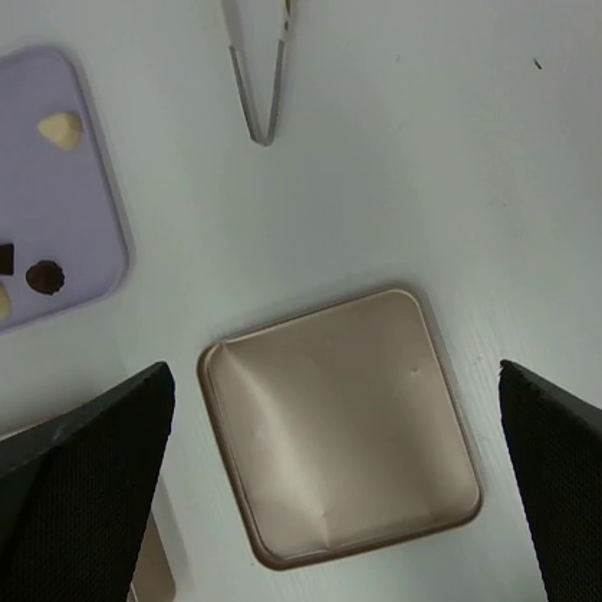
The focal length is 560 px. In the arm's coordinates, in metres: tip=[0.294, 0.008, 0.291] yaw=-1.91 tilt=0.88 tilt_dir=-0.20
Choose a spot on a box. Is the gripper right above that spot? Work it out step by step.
Box: at (157, 575)
Going straight down, the gripper lands at: (395, 315)
Gap right in the picture ≈ -0.186 m
Gap up in the picture ≈ -0.204 m
Picture right, in the arm's axes = (cos(yaw), sin(yaw)) = (cos(-1.91), sin(-1.91)) = (-0.333, -0.943)
Picture up, in the arm's axes = (-sin(yaw), cos(yaw)) = (0.943, -0.333)
Move = gap right · picture right + gap up · picture up = -0.186 · (-0.333, -0.943) + (-0.204) · (0.943, -0.333) = (-0.130, 0.243) m
Target = tip + move = (0.294, 0.008) + (-0.130, 0.243) = (0.164, 0.251) m
Distance to move = √((-0.130)² + 0.243²) = 0.276 m
Lined up (within 0.02 m)? 0.276 ≥ 0.02, so no
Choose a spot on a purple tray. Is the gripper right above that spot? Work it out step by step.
Purple tray: at (13, 187)
Going straight down, the gripper lands at: (395, 315)
Gap right in the picture ≈ -0.322 m
Gap up in the picture ≈ 0.108 m
Picture right, in the arm's axes = (cos(yaw), sin(yaw)) = (cos(-1.91), sin(-1.91)) = (-0.333, -0.943)
Picture up, in the arm's axes = (-sin(yaw), cos(yaw)) = (0.943, -0.333)
Move = gap right · picture right + gap up · picture up = -0.322 · (-0.333, -0.943) + 0.108 · (0.943, -0.333) = (0.209, 0.268) m
Target = tip + move = (0.294, 0.008) + (0.209, 0.268) = (0.503, 0.276) m
Distance to move = √(0.209² + 0.268²) = 0.340 m
Lined up (within 0.02 m)? 0.340 ≥ 0.02, so no
